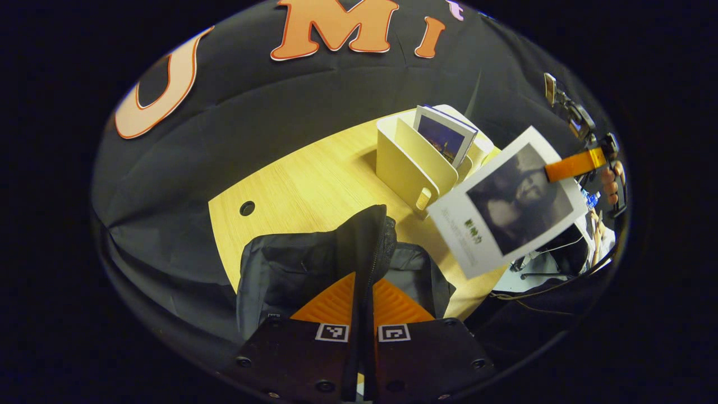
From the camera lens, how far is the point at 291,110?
0.441 m

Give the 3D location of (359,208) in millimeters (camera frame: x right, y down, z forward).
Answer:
(4, 9, 483)

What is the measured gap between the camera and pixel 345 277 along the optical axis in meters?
0.129

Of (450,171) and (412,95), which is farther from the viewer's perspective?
(412,95)

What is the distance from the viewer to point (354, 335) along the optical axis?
0.063 metres

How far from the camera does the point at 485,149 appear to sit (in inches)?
17.57

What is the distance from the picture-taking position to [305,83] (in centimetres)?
38.1

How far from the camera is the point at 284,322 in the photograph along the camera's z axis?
64 millimetres

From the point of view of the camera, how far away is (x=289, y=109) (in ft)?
1.427

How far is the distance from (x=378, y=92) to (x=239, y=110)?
0.503 meters

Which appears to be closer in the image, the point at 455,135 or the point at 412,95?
the point at 455,135

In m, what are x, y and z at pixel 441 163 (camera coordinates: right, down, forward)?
(0.206, -0.118, 0.401)

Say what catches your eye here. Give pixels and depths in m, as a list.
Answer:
- table (291, 185): 0.529 m

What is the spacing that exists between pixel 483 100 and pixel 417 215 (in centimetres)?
108.1

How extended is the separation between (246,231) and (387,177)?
1.457 ft

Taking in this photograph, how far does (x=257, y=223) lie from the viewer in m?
0.455

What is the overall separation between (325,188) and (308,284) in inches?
12.33
